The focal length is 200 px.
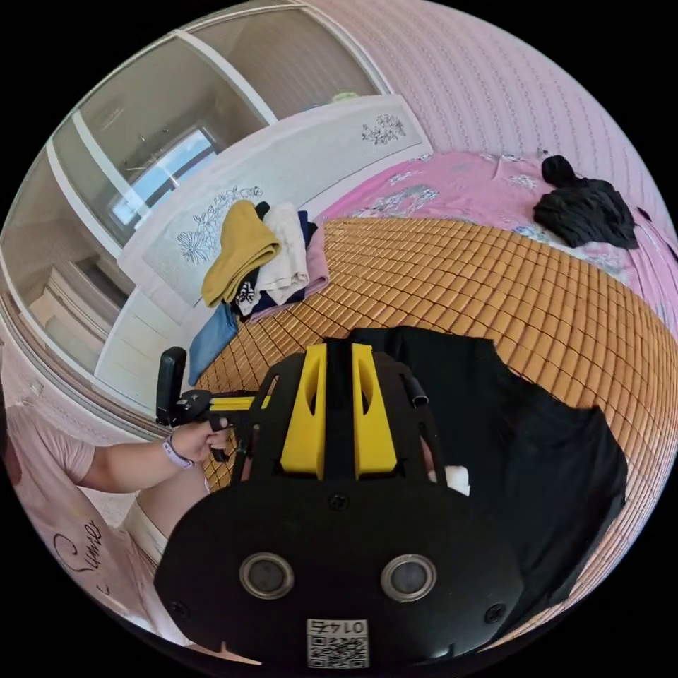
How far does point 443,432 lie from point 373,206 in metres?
0.821

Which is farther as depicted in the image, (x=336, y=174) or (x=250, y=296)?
(x=336, y=174)

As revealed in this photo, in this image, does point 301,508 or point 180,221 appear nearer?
point 301,508

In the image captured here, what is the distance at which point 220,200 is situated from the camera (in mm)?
618

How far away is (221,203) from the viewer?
62.4 centimetres

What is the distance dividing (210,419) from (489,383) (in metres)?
0.361

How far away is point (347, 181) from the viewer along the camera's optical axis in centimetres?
81.8

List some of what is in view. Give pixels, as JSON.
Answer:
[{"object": "crumpled black cloth", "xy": [583, 205]}, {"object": "pink flowered bed sheet", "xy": [451, 180]}]

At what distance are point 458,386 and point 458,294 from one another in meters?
0.167

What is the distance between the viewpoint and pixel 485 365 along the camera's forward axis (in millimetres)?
208

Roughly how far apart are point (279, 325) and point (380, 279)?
10.69 inches

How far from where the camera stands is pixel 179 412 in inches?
8.68

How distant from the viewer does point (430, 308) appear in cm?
30.5

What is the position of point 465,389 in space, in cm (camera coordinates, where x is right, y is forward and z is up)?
(15.5, 20.9, -5.4)

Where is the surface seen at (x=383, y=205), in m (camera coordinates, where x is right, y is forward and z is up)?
(0.179, 0.653, 0.551)

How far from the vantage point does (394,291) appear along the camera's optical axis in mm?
362

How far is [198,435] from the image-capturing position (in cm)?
22.3

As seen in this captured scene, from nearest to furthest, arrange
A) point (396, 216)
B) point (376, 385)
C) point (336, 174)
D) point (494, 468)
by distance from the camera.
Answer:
point (376, 385) → point (494, 468) → point (396, 216) → point (336, 174)
